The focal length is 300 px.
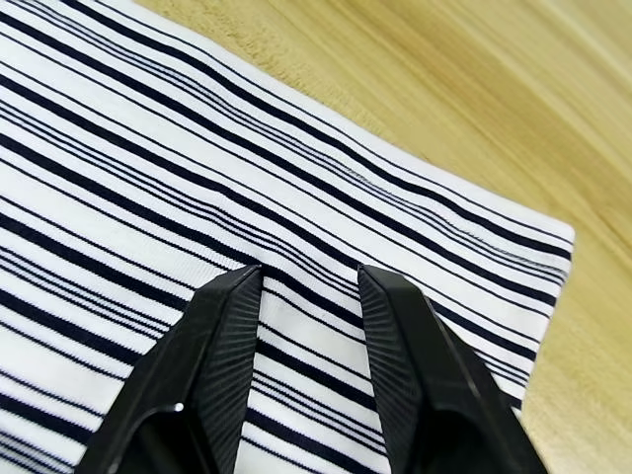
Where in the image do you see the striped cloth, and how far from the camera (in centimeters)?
[148,148], 10.9 centimeters

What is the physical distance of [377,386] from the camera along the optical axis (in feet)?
0.256

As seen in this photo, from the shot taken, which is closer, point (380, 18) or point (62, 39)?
point (62, 39)

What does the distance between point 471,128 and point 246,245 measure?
118 mm

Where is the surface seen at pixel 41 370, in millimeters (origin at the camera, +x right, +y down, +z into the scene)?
(-77, 33, 84)

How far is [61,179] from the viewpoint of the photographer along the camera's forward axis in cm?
10.0

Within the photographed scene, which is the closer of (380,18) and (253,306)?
(253,306)

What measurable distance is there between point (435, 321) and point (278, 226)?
6.5 cm

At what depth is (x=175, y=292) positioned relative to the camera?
0.318 feet

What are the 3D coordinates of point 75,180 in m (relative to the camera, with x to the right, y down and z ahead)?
(-0.081, -0.025, 0.101)

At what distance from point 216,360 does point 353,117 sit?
112mm

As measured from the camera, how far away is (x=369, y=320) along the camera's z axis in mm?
88

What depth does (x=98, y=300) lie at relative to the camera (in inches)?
3.60

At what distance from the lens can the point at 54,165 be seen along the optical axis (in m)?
0.101

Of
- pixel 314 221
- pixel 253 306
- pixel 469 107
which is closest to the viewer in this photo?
pixel 253 306

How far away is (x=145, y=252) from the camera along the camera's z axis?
0.324 feet

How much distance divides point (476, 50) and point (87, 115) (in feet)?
0.607

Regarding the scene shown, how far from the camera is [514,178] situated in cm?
13.8
